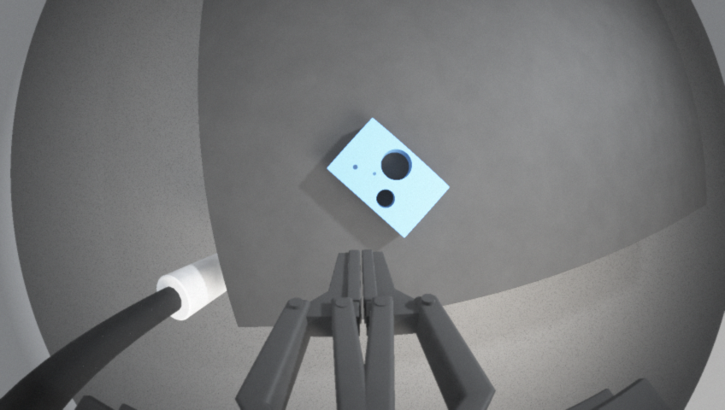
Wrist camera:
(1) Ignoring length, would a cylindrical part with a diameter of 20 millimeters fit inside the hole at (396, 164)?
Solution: Yes.
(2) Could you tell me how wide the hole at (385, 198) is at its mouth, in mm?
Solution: 25
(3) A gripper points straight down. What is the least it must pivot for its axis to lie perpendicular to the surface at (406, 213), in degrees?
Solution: 0
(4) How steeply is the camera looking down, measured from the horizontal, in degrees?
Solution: 86
